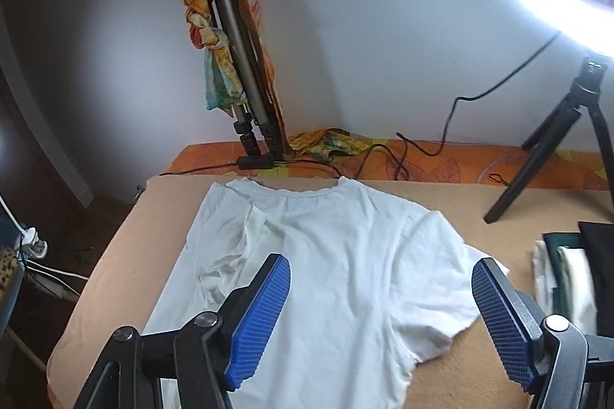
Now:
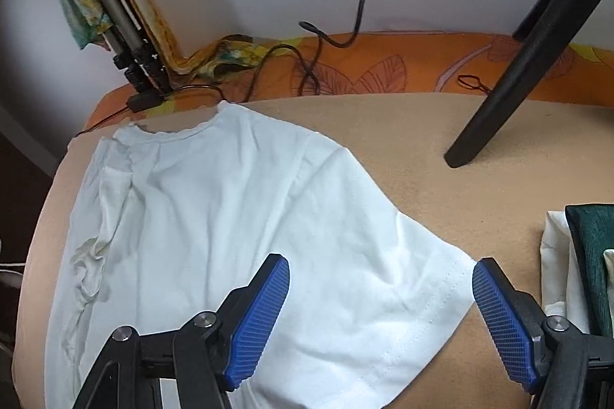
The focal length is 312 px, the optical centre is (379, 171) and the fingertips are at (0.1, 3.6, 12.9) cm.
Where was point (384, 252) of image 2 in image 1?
[460, 261]
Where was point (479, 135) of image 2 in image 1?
[502, 206]
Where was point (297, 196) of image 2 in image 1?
[407, 236]
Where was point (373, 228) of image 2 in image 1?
[455, 250]
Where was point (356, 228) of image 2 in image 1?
[446, 250]
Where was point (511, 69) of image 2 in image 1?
[521, 172]
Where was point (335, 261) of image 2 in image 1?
[437, 265]
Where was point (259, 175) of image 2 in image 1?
[380, 224]
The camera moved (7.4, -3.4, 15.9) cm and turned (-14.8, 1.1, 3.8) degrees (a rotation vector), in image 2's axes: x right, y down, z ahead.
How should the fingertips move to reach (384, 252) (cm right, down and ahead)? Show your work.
Same point in image 1: (460, 261)
Lens distortion: small
Corrected for the turn = (460, 261) rotated by (14.8, -1.1, -3.8) degrees = (454, 173)
Parallax in y = 173 - 252 = -79 px
Pixels from centre = 173 - 171 = 2 px
Depth = (focal length × move down - pixels from centre × move ahead) / parallax = (312 × (-3.4) - 2 × 15.9) / (-79) = (-1060.8 - 31.8) / (-79) = -1092.6 / (-79) = 13.8 cm
Right of the camera = (x - centre x) × depth / focal length = (384 - 379) × 13.8 / 312 = 0.2 cm
Down from the camera = (y - centre y) × depth / focal length = (252 - 171) × 13.8 / 312 = 3.6 cm
From the fingertips = (right, down, depth) - fingertips = (0.2, 3.6, 13.8) - (0.1, 3.6, 12.9) = (0.1, 0.0, 0.9) cm
Between the fingers? maybe
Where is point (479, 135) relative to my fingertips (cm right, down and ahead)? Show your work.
Same point in image 1: (502, 206)
Lens distortion: too large to triangulate
Estimated depth ≈ 16.4 cm
Right of the camera ≈ 5.5 cm
Down from the camera ≈ -2.0 cm
From the fingertips = (right, down, depth) - fingertips = (5.5, -2.0, 16.4) - (0.1, 3.6, 12.9) = (5.4, -5.6, 3.5) cm
Between the fingers? no
